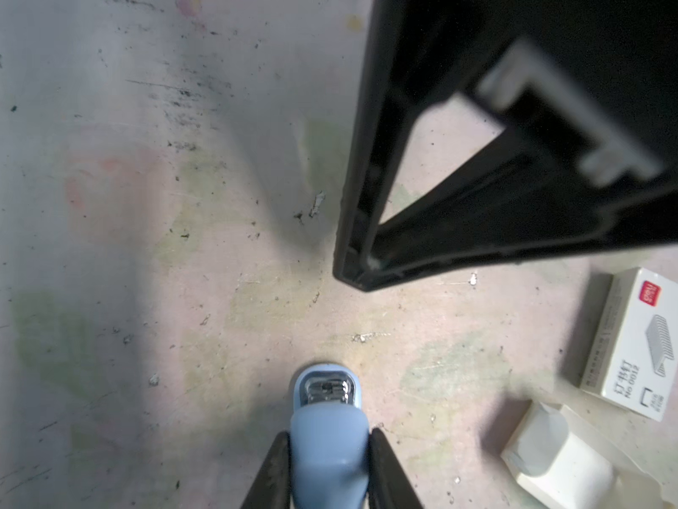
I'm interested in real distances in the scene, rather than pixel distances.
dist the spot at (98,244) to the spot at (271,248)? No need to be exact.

approx 0.07 m

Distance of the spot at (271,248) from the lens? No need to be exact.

It's about 0.13 m away.

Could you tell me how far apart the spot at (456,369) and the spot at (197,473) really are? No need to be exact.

roughly 0.12 m

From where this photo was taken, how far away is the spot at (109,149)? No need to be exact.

Somewhere near 0.12 m.

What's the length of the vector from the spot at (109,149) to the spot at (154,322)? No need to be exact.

It comes to 0.07 m.

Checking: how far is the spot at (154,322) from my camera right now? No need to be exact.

About 0.12 m.

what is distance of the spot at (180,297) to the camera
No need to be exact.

0.12 m from the camera.

